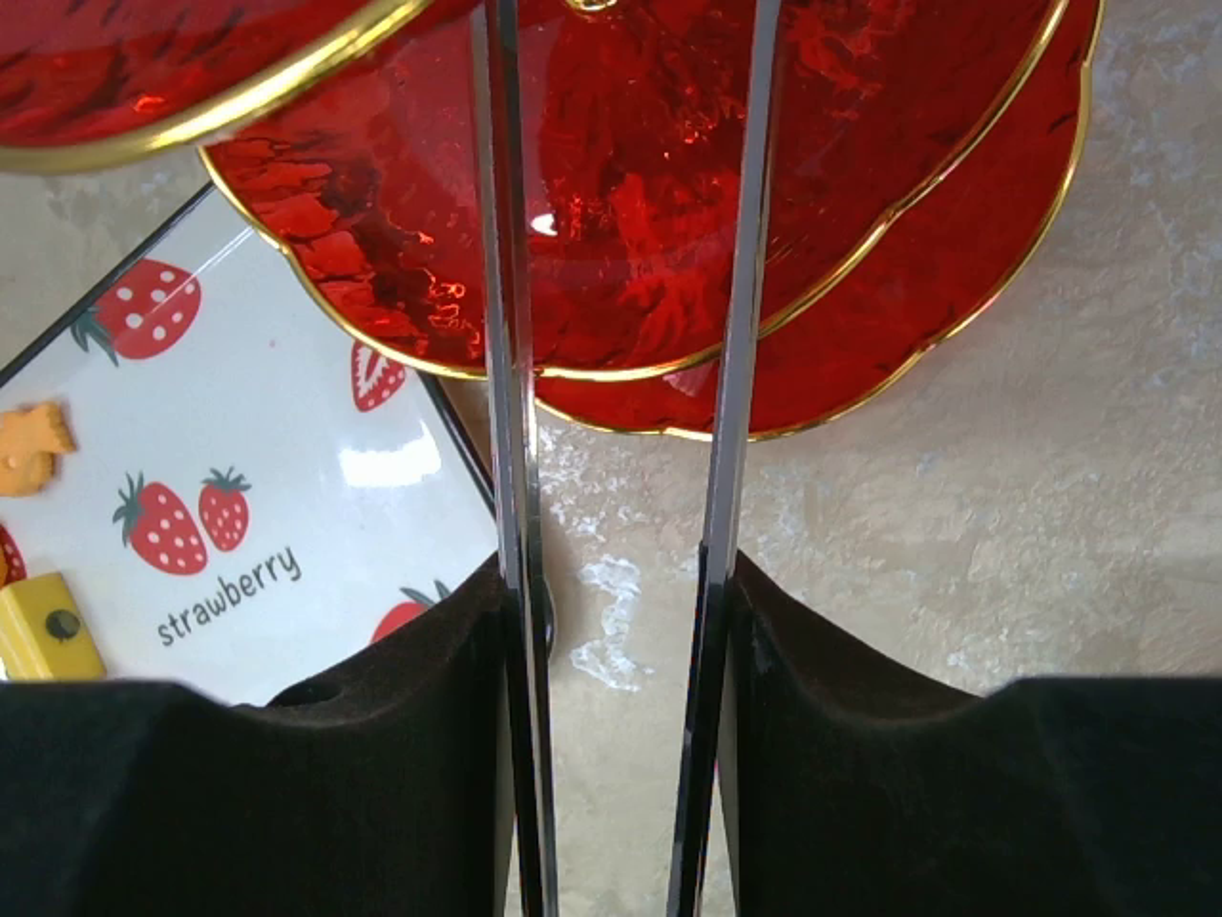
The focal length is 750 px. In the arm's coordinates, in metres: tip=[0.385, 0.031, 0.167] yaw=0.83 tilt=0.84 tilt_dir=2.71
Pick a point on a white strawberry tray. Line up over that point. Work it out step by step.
White strawberry tray: pixel (270, 497)
Spot straight below the gripper: (747, 468)
Offset right in the picture ≈ -0.232 m
Offset up in the picture ≈ -0.019 m
Picture right, in the arm's axes = (cos(yaw), sin(yaw)) = (cos(0.83), sin(0.83)) = (0.675, 0.738)
Picture up, in the arm's axes = (-sin(yaw), cos(yaw)) = (-0.738, 0.675)
Move = offset right × picture right + offset up × picture up = -0.232 × (0.675, 0.738) + (-0.019) × (-0.738, 0.675) = (-0.143, -0.184) m
New position = tip + move = (0.385, 0.031) + (-0.143, -0.184) = (0.242, -0.153) m
Distance to move = √((-0.143)² + (-0.184)²) = 0.233 m
Lined up before moving (within 0.02 m)? 0.233 ≥ 0.02, so no
